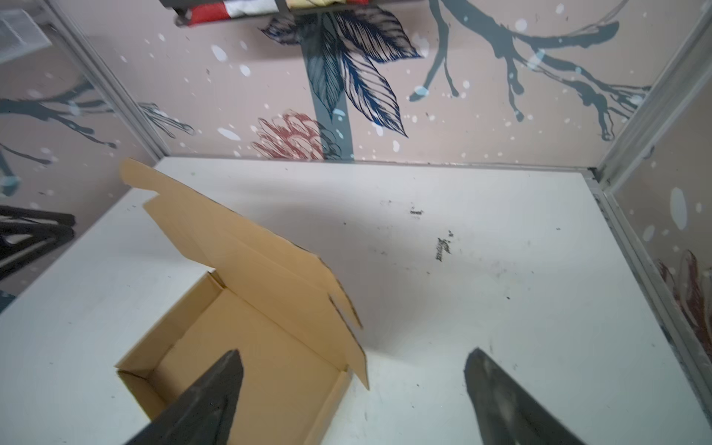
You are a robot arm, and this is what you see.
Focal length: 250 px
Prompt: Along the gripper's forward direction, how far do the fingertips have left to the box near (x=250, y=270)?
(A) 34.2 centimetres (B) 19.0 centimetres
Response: B

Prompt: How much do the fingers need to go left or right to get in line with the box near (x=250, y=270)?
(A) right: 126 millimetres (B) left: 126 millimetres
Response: B

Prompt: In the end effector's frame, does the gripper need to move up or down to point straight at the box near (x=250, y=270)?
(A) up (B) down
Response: B

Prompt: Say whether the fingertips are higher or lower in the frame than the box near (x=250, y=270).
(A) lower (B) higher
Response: A

